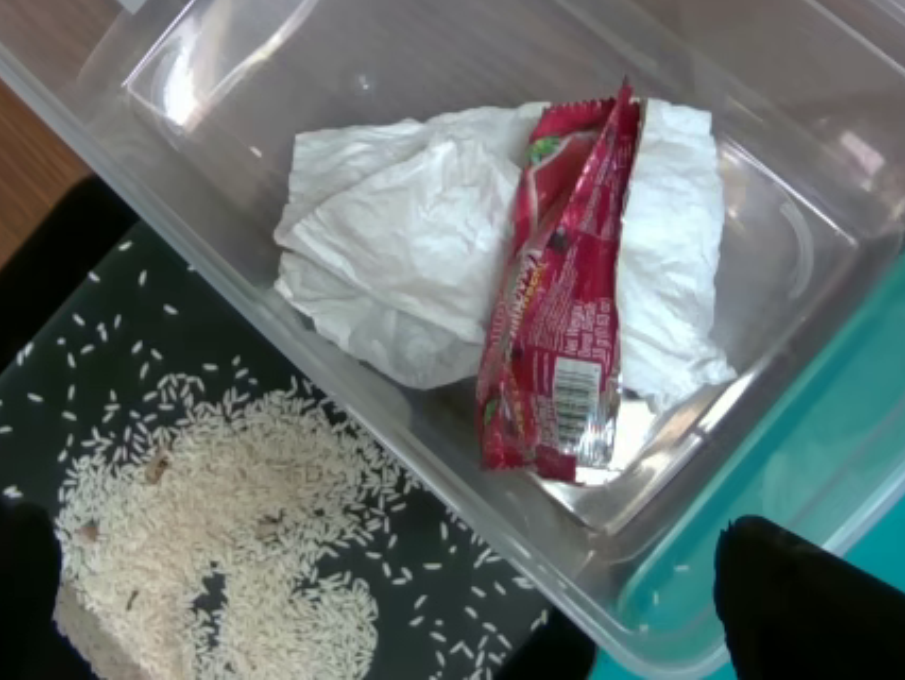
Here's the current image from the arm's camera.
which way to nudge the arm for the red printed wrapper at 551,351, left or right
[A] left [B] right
[B]
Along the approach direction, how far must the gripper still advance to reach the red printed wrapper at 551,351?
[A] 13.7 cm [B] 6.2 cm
[A]
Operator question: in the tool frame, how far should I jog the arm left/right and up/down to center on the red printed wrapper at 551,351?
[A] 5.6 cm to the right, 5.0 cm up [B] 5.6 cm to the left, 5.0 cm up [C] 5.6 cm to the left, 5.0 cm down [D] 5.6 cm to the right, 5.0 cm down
[D]
